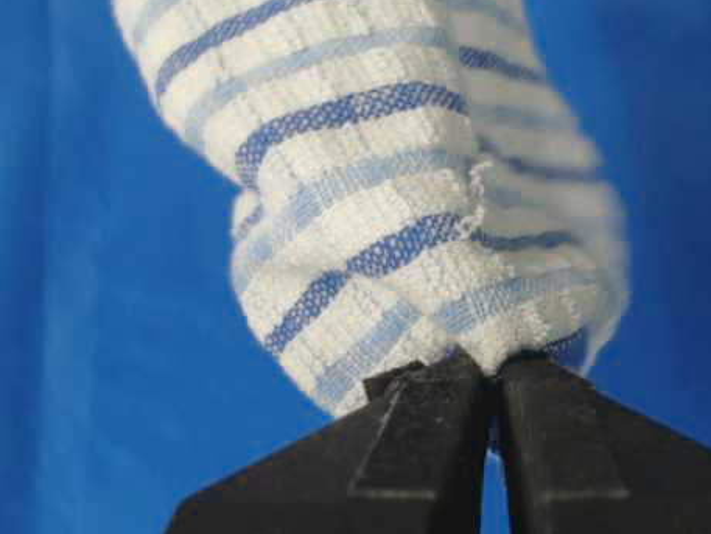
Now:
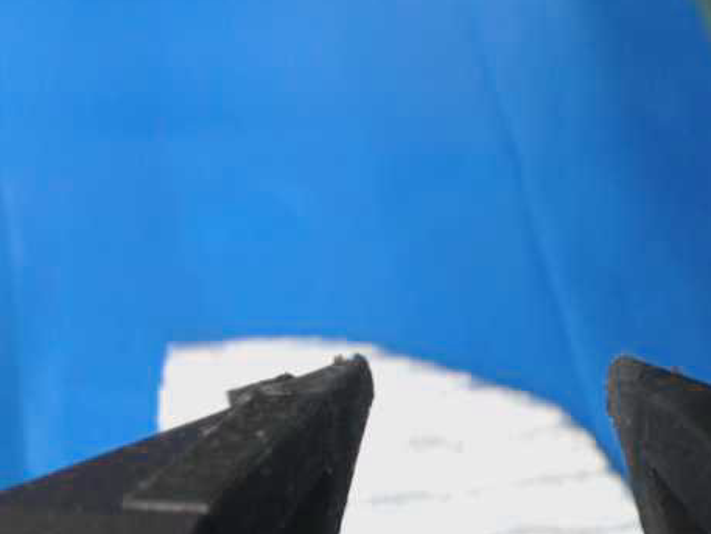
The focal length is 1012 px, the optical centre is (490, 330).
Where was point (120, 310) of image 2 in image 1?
[182, 182]
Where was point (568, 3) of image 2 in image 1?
out of view
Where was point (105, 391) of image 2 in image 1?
[150, 285]
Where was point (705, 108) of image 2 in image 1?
out of view
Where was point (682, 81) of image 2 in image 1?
out of view
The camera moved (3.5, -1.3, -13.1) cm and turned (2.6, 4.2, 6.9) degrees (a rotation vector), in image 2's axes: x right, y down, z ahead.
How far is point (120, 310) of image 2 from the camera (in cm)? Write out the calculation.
Match in image 1: (182, 182)
Lens distortion: small
Without the rotation = (182, 182) rotated by (-2.6, -4.2, -6.9) degrees = (88, 269)
Parallax in y = 269 - 310 = -41 px
Pixels from centre = 269 - 330 = -61 px
Depth = (focal length * move down - pixels from centre * move ahead) / parallax = (1012 * (-1.3) - (-61) * (-13.1)) / (-41) = (-1315.6 - 799.1) / (-41) = -2114.7 / (-41) = 51.6 cm
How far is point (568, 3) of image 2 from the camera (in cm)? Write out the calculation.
Match in image 1: out of view, so can't triangulate
Estimated depth ~ 64.9 cm
